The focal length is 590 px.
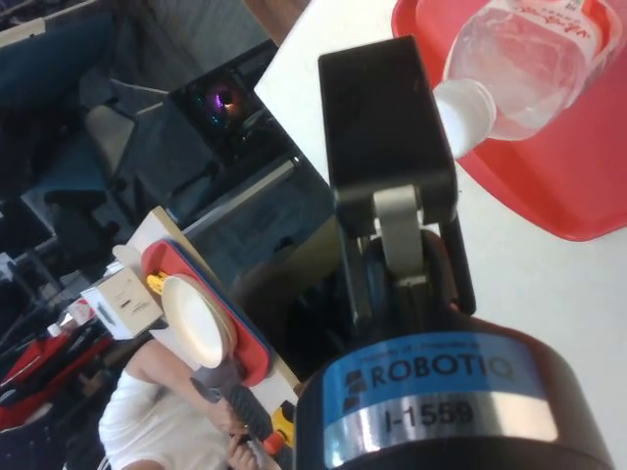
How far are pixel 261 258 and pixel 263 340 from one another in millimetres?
1341

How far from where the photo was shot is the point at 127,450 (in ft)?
5.761

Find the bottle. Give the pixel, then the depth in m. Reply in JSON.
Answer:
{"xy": [525, 54], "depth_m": 0.288}

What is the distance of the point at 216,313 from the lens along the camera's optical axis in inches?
48.46

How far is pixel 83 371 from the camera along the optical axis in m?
4.276

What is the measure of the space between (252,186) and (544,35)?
1441mm

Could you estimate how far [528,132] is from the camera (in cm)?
30.5

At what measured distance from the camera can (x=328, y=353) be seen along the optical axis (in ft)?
6.650

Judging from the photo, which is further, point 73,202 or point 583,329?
point 73,202

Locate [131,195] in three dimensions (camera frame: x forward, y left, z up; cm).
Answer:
(292.9, 90.0, 24.6)

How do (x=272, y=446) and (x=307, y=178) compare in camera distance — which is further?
(x=307, y=178)

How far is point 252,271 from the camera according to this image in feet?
5.720

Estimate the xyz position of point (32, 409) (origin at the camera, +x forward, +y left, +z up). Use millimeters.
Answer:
(2515, 1183, -688)

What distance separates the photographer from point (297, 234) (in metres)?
2.264

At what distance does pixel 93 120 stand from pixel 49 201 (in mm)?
1064

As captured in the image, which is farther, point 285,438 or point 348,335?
point 348,335

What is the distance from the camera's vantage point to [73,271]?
3.237 meters

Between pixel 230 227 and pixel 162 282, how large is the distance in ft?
4.056
